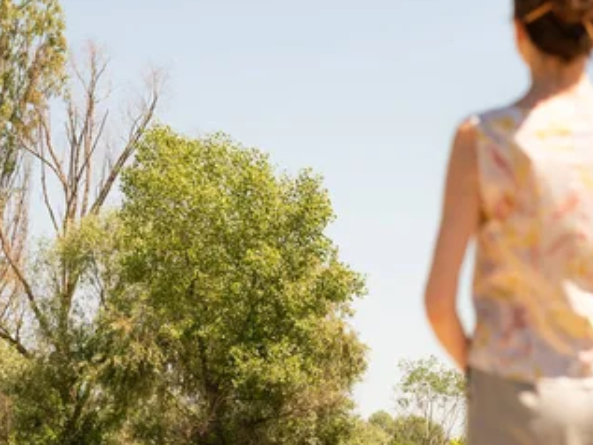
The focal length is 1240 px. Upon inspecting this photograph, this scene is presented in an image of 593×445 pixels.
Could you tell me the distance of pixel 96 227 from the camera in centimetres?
3123

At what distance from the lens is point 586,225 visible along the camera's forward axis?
3.08m

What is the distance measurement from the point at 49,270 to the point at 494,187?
95.3ft

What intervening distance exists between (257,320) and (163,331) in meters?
2.24

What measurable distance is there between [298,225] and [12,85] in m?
8.97

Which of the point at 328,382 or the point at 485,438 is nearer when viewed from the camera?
the point at 485,438

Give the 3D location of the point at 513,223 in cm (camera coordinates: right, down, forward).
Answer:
(54, 0, 307)

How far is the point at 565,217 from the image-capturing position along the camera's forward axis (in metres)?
3.07

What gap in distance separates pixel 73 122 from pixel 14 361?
24.6 feet

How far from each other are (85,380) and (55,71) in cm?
918

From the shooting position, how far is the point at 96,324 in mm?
30354

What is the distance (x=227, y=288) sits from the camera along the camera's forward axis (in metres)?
29.5

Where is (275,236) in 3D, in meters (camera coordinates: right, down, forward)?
(-0.50, 0.34, 30.24)

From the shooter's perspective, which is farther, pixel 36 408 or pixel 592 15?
pixel 36 408

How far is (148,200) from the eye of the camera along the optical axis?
100ft

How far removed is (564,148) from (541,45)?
0.27 meters

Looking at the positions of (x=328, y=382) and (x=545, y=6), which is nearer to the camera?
(x=545, y=6)

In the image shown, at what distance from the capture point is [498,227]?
10.1 ft

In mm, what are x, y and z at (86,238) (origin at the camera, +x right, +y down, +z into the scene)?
(-5236, 397, 30918)

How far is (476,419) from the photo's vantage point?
3.10 meters

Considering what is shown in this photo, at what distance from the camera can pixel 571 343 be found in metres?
3.05
